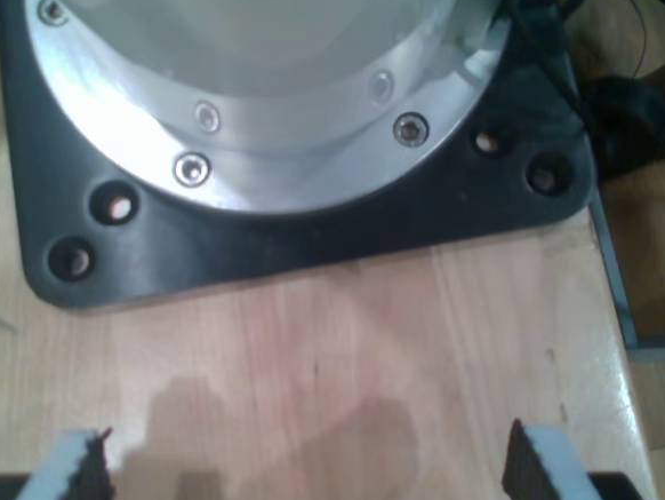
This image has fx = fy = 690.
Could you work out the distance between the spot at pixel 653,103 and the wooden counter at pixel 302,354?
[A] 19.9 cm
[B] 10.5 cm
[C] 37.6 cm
[B] 10.5 cm
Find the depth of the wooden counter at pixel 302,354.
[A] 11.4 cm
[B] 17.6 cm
[B] 17.6 cm
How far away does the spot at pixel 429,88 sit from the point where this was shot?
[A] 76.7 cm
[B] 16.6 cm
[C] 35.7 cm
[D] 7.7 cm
[B] 16.6 cm
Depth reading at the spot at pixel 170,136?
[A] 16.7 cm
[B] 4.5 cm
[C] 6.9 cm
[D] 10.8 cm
[A] 16.7 cm
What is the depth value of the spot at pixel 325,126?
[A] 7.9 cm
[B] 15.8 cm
[B] 15.8 cm
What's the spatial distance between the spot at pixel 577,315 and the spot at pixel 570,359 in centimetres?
1.1 cm
